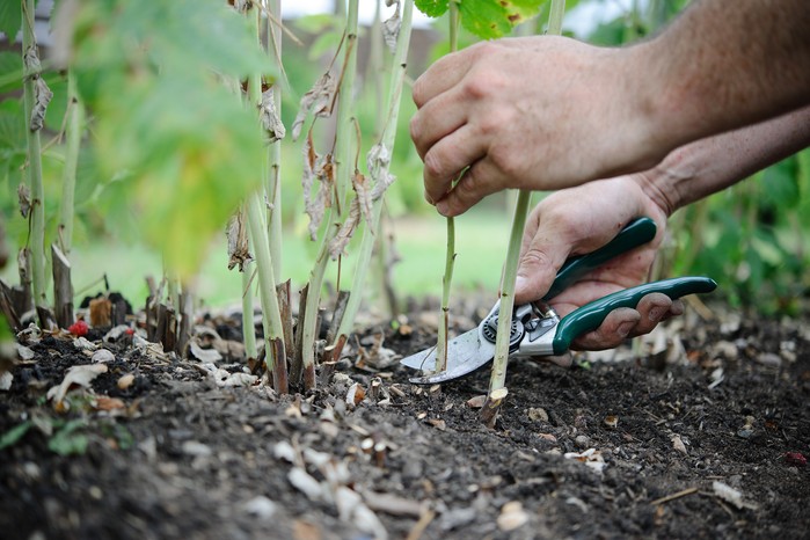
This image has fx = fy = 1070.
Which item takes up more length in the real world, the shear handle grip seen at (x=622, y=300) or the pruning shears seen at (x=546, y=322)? the pruning shears
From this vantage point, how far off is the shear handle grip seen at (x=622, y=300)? 67 cm
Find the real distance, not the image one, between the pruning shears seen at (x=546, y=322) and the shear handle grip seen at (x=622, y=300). 5 cm
